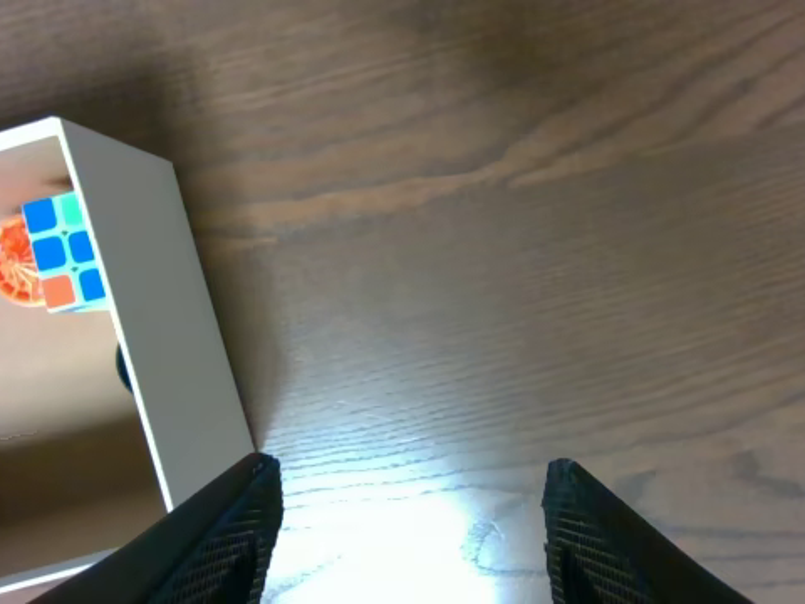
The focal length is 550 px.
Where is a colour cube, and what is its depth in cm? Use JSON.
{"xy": [72, 287], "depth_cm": 26.6}
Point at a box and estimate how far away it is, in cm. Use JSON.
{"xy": [36, 462], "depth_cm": 33.0}
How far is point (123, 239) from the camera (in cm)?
24.1
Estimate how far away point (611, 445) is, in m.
0.32
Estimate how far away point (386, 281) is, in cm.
31.9
